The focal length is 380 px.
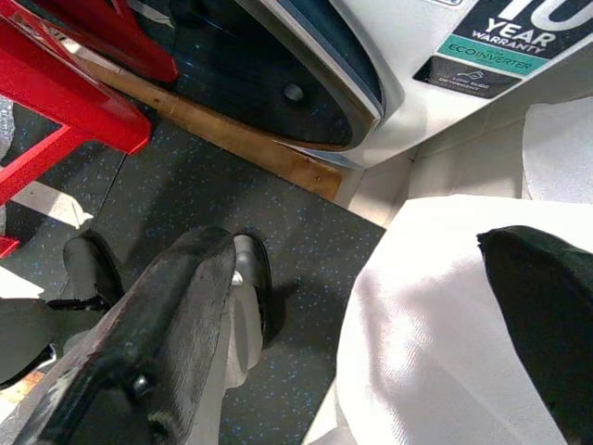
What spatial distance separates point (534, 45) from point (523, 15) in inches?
0.89

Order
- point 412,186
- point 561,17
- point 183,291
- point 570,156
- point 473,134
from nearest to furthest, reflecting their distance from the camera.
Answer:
point 183,291 → point 561,17 → point 570,156 → point 473,134 → point 412,186

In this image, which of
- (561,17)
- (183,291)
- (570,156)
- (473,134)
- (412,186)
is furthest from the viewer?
(412,186)

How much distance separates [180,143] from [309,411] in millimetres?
506

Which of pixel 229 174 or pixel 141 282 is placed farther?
pixel 229 174

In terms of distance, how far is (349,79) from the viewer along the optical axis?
191 millimetres

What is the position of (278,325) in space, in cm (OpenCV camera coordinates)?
(-3.1, 18.4, 63.7)

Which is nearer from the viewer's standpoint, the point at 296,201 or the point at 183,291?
the point at 183,291

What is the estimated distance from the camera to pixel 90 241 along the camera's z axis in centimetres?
60.6

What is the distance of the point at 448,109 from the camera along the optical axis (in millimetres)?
256

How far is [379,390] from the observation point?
200 mm

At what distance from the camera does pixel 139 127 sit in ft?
1.927

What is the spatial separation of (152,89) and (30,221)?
0.300m

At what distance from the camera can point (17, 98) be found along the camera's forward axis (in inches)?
15.15

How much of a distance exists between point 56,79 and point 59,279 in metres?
0.361

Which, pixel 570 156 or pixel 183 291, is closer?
pixel 183 291

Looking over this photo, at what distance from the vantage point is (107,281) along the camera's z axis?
23.31 inches

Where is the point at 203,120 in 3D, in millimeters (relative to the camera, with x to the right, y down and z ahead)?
(-166, -173, 663)

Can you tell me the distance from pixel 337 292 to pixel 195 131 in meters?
0.377

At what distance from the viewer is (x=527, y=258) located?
0.268 ft

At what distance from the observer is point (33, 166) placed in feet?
1.591

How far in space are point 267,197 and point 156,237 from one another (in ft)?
0.649

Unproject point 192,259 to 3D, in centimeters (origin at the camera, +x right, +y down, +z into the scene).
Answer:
(-2.0, 0.8, 7.3)
